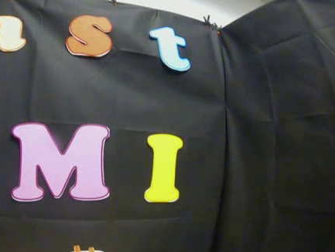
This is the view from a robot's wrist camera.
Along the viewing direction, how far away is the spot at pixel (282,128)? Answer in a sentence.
The range from the camera to the spot at pixel (282,128) is 95.8cm.
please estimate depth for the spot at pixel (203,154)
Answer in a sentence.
From the look of it, the spot at pixel (203,154) is 110.1cm from the camera.
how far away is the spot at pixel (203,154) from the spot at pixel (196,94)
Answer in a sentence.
The segment joining the spot at pixel (196,94) and the spot at pixel (203,154) has a length of 30.3cm.
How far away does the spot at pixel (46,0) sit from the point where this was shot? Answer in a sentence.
The spot at pixel (46,0) lies at roughly 93.5cm from the camera.
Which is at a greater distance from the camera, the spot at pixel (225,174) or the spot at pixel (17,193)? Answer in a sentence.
As for the spot at pixel (225,174) and the spot at pixel (17,193), the farther away is the spot at pixel (225,174).
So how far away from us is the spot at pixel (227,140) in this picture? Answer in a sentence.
The spot at pixel (227,140) lies at roughly 118.3cm from the camera.
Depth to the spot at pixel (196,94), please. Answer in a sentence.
The estimated depth of the spot at pixel (196,94) from the camera is 115.4cm.
